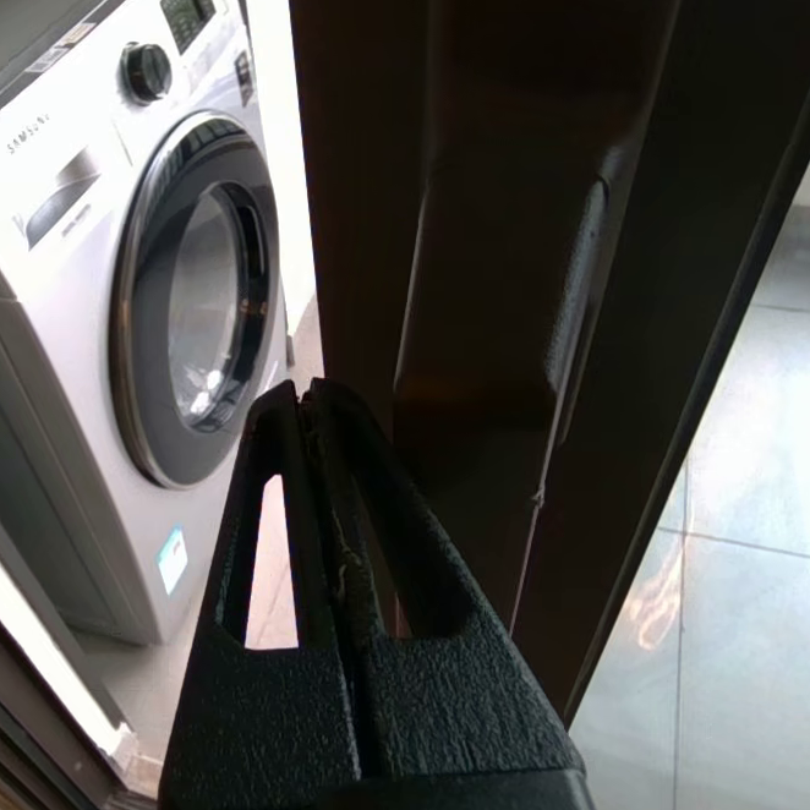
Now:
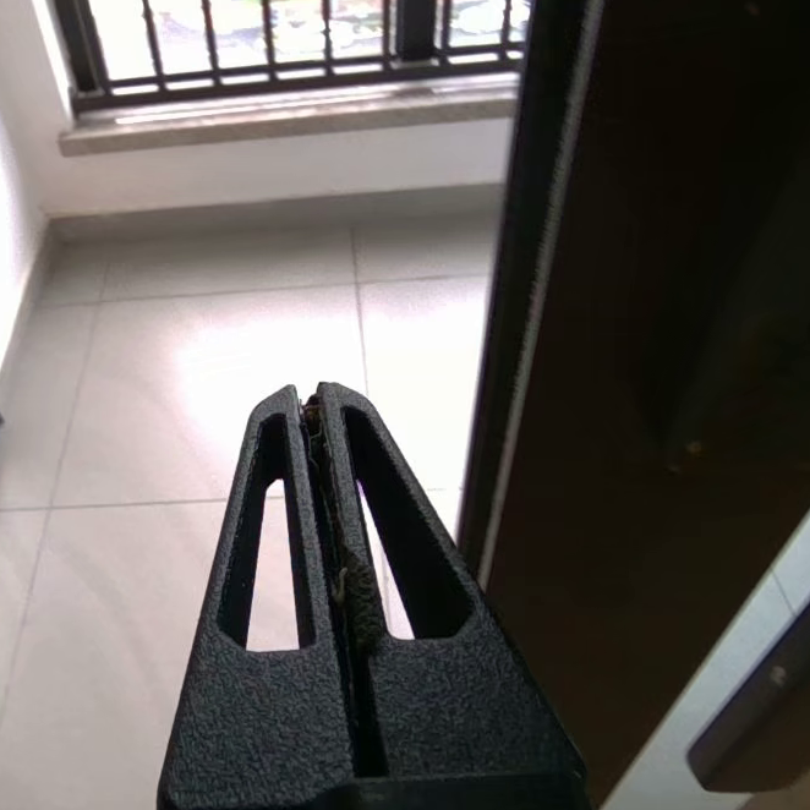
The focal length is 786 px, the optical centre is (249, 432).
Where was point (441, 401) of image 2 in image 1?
[779, 450]
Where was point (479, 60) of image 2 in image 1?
out of view
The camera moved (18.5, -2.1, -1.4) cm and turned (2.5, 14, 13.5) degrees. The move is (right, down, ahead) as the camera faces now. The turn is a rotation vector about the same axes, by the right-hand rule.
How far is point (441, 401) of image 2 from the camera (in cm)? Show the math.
Same point in image 1: (779, 450)
Lens distortion: too large to triangulate
Depth ≈ 155.2 cm
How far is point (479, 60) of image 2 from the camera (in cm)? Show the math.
Same point in image 1: out of view, so can't triangulate
Depth ≈ 179.9 cm
